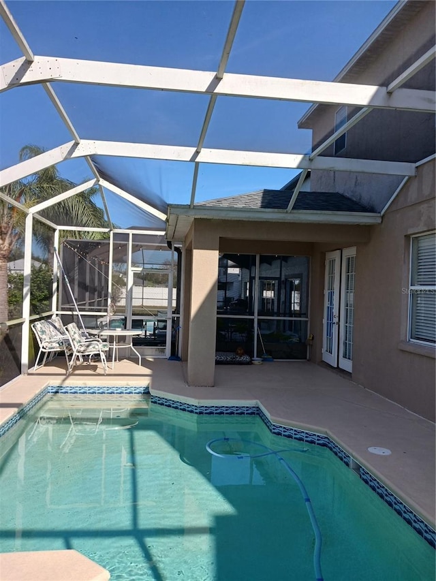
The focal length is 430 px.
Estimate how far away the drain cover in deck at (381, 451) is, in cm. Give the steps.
Edges: (367, 449), (391, 453)
True size ~ 24.7 cm
Size in the image = sqrt((391 - 367)**2 + (453 - 449)**2) = 24 px
Depth = focal length * true size / size in the image = 430 * 24.7 / 24 = 442.5 cm
